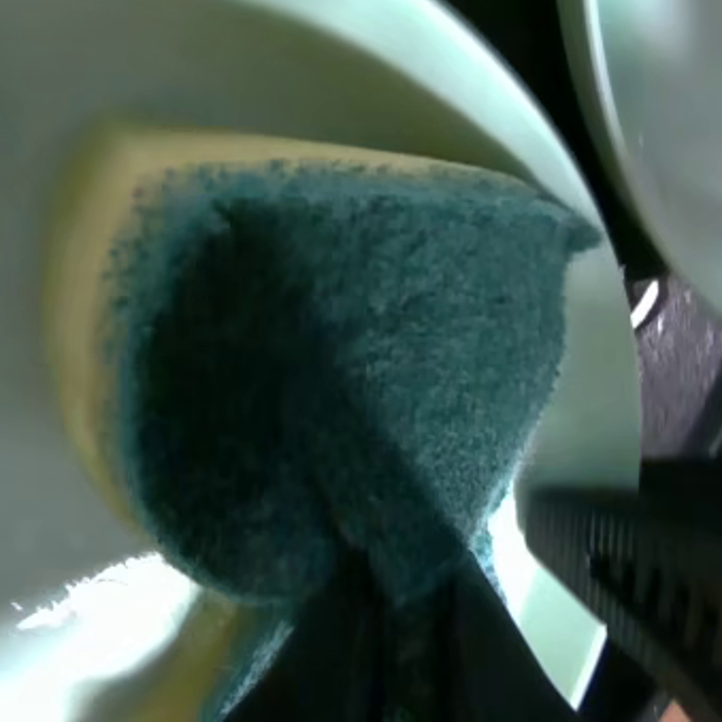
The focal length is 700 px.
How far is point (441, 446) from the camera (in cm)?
9.1
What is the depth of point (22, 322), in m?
0.090
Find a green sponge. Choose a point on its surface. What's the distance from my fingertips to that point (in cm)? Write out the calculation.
Where the fingertips would meet: pixel (398, 585), depth ≈ 9.5 cm
Green sponge: pixel (337, 348), depth ≈ 8.5 cm
Ahead = object depth - fingertip depth = 8.5 - 9.5 = -1.0 cm
Right of the fingertips ≈ -0.7 cm
Down from the fingertips ≈ -3.3 cm
Straight-line distance = √(ahead² + right² + down²) = √((-1.0)² + (-0.7)² + (-3.3)²) = 3.5 cm
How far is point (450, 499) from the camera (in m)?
0.091
